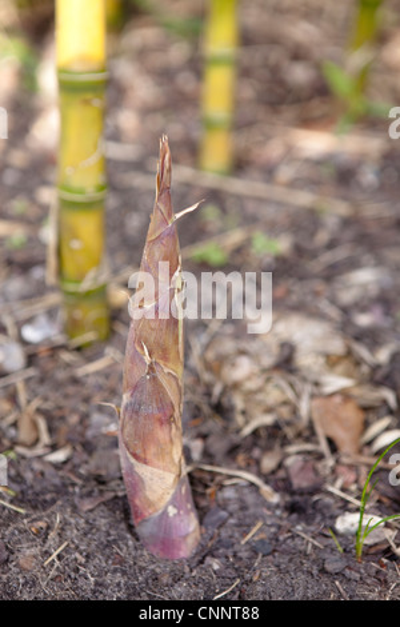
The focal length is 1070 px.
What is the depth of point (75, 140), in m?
0.628
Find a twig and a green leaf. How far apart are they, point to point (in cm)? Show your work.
Twig: at (244, 190), depth ≈ 85.0 cm
Green leaf: at (339, 80), depth ≈ 88.2 cm
Gap across the image ≈ 12.3 cm
Depth gap = 88.2 - 85.0 = 3.2 cm
Distance = √(gap across the image² + depth gap²) = √(12.3² + 3.2²) = 12.7 cm
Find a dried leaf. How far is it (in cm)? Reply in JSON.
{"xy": [339, 420], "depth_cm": 61.9}
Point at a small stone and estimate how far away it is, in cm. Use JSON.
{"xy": [39, 330], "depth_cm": 69.4}
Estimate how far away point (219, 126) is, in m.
0.839
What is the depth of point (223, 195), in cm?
84.3
